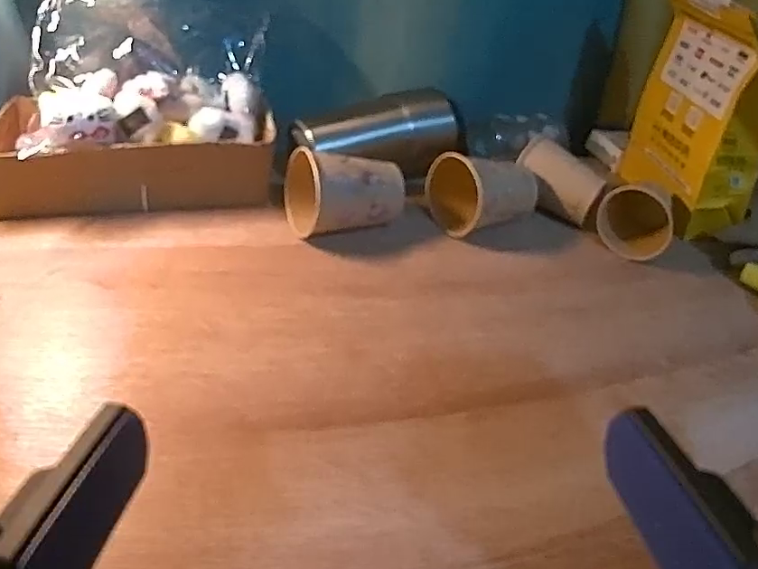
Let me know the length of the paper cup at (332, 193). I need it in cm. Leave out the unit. 10.4
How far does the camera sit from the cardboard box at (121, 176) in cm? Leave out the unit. 41.8
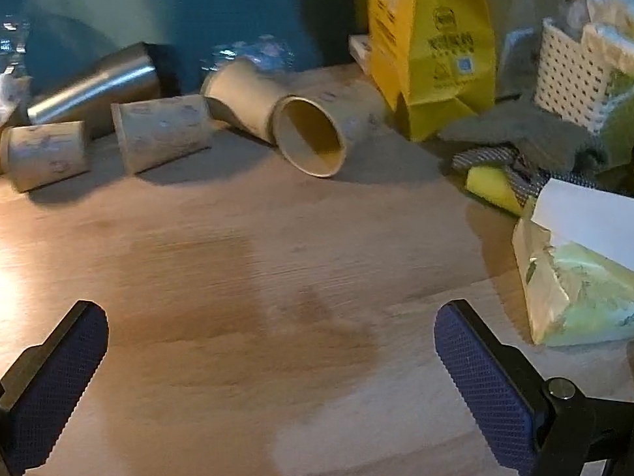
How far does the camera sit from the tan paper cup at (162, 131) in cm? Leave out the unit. 35.2
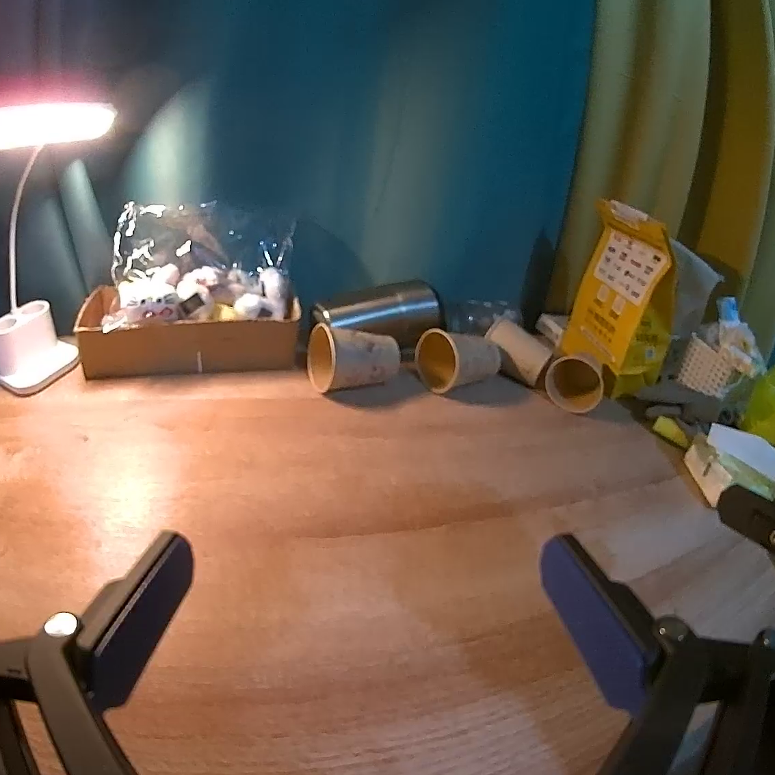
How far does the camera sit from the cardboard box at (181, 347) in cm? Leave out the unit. 41.5
